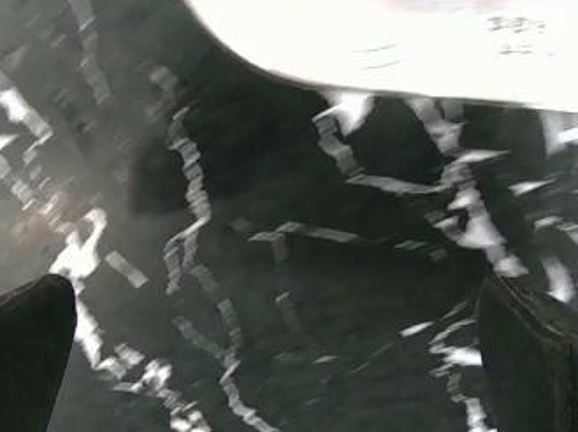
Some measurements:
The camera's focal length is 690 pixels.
What is the depth value of point x=225, y=408? Measure in centimetres. -> 19.4
From this vantage point, how far off is point x=259, y=420? Measure in centimetres. -> 19.5
Tell me the distance between the camera and point x=508, y=83. Measure in centimetres. -> 13.8
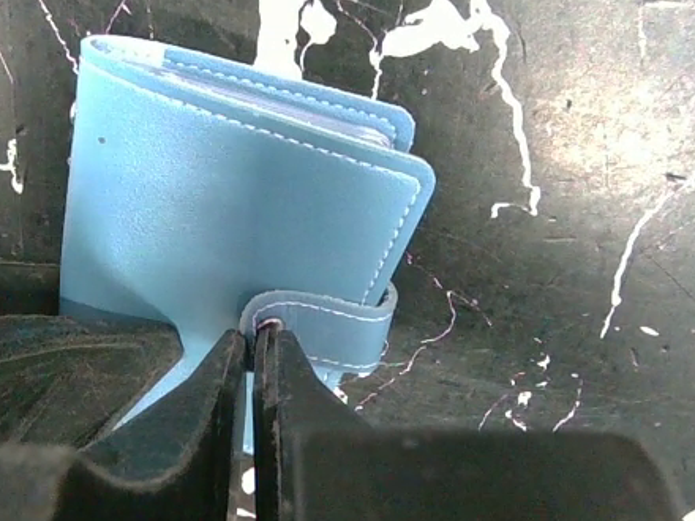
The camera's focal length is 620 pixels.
What is the depth value of point x=681, y=209? Measure in centimetres. -> 14.1
From this vantage point, how far off is point x=87, y=191? Measure in centimetres. -> 13.4
Tell me the distance between the camera and point x=310, y=322. Measure in centimetres. -> 14.2
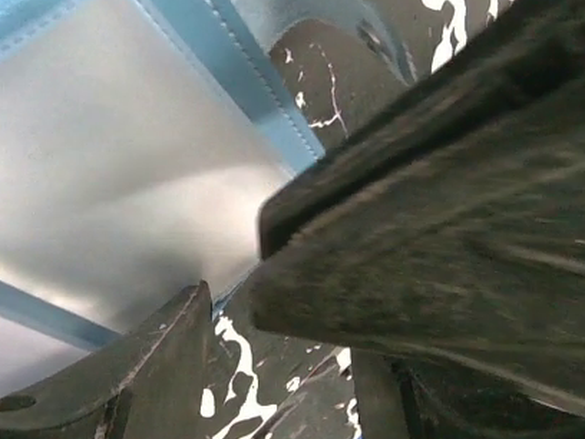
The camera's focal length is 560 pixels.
What is the depth value of point x=423, y=246? Measure in centimetres. -> 6.7
From this vantage point, how far off is point x=522, y=235? Measure in centimetres. -> 6.4
Tell me the distance between the camera and point x=271, y=180. Measure in centimetres. -> 15.5
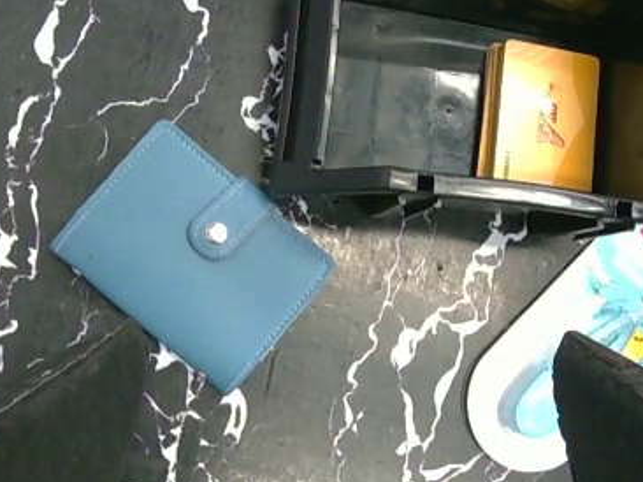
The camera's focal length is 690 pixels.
What is the depth value of point x=162, y=139? Measure in centimetres. -> 31.2
From this vantage point, how far off is point x=564, y=264? Measure in centimetres. -> 36.3
Tell me the distance between the camera and point x=304, y=219. Measure in centimetres. -> 34.1
